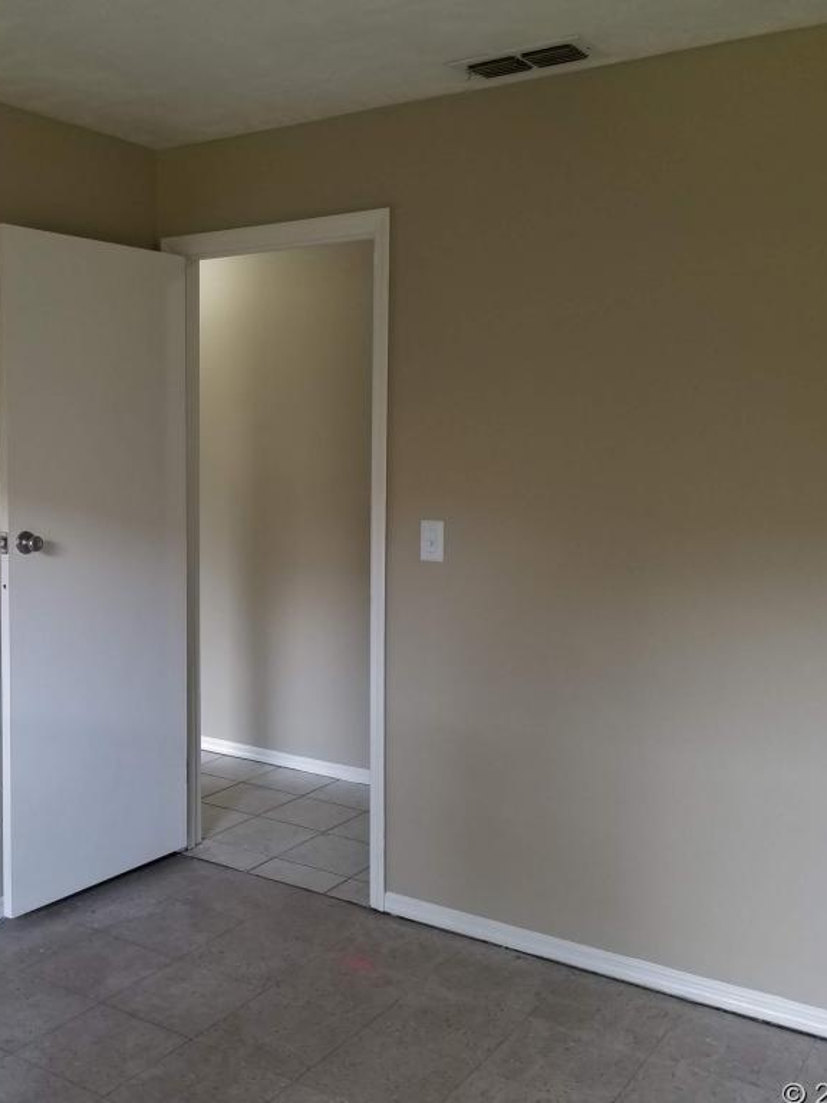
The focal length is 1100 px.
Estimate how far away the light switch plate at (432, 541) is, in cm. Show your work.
Endpoints: (433, 519), (432, 563)
True size ≈ 12.7 cm
Apparent size = √((433 - 432)² + (563 - 519)²) = 44 px
Distance = focal length · true size / apparent size = 1100 · 12.7 / 44 = 317.5 cm
